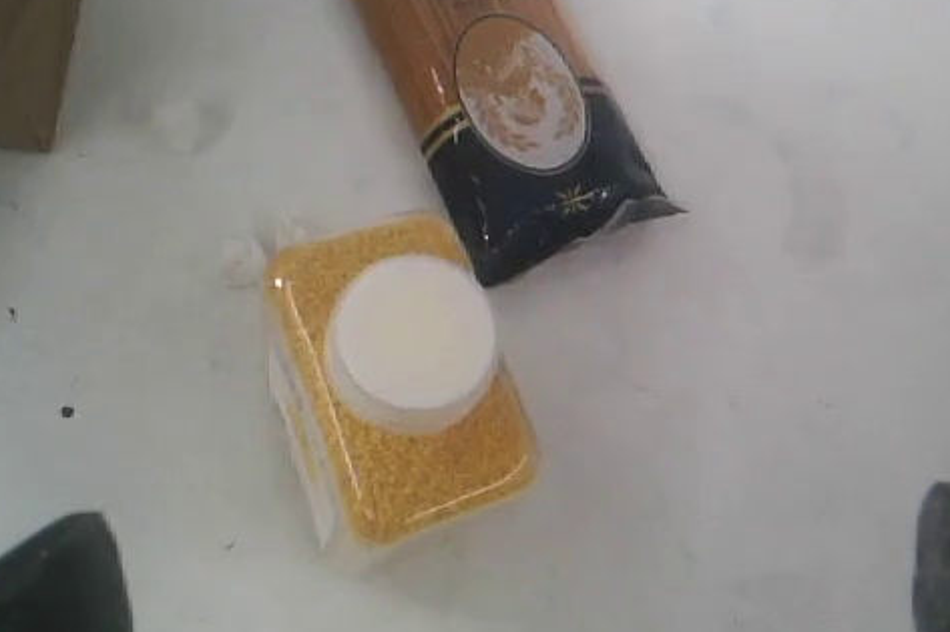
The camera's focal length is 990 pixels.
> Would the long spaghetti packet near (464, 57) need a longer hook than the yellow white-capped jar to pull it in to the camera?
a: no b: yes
b
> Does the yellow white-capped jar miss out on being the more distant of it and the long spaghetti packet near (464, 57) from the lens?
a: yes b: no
a
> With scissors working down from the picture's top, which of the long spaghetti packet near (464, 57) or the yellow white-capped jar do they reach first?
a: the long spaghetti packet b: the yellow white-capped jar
a
